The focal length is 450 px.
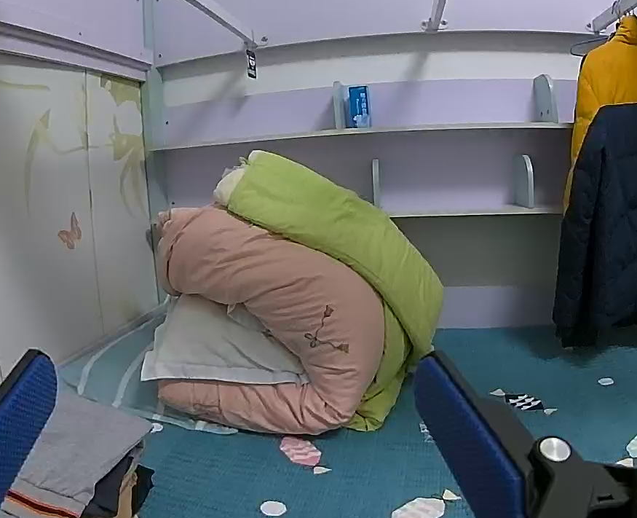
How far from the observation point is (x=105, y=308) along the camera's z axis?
1223 millimetres

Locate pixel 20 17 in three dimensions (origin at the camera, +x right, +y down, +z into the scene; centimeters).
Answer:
(-66.2, -55.8, 75.7)

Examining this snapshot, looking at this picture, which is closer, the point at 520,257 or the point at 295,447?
the point at 295,447

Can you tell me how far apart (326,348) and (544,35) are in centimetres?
119.7

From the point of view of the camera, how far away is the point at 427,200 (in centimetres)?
134.6

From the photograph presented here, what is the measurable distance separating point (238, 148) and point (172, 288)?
589 millimetres

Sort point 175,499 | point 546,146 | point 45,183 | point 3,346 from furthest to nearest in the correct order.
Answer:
point 546,146, point 45,183, point 3,346, point 175,499

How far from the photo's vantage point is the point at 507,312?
1.413 metres

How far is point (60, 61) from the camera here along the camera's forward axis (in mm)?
953

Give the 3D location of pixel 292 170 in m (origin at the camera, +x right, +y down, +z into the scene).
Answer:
(-0.062, -0.214, 1.084)

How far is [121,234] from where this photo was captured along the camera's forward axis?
130.4 centimetres

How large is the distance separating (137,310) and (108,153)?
1.729ft

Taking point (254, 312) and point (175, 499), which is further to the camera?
point (254, 312)

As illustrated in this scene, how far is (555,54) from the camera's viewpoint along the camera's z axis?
3.970 ft

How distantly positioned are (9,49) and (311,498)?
1.132 metres

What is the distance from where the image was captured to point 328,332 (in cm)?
88.0

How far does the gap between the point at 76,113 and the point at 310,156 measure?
712mm

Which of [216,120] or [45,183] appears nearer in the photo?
[45,183]

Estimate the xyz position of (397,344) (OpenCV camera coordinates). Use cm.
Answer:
(18.0, 18.8, 98.3)

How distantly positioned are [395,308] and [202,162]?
858 mm

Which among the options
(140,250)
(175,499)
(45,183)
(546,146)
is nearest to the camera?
(175,499)

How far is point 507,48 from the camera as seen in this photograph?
4.081 feet

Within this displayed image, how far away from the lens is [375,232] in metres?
1.077
